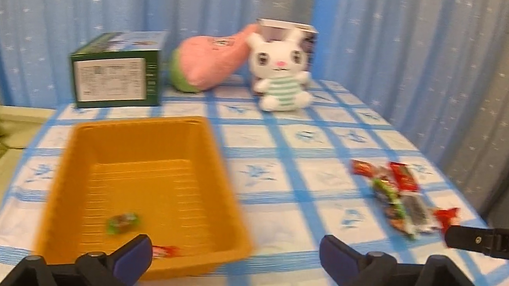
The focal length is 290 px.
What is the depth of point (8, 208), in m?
0.32
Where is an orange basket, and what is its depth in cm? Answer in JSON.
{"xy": [161, 169], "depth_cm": 43.8}
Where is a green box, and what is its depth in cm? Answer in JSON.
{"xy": [118, 68], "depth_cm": 54.4}
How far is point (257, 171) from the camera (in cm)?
46.0
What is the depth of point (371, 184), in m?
0.42
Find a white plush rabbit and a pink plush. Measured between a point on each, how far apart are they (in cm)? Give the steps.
White plush rabbit: pixel (279, 63), depth ≈ 58.4 cm
Pink plush: pixel (208, 59), depth ≈ 63.0 cm
Gap in the image plane ≈ 15.7 cm
Depth gap = 63.0 − 58.4 = 4.6 cm
Distance = √(gap in the image plane² + depth gap²) = √(15.7² + 4.6²) = 16.4 cm
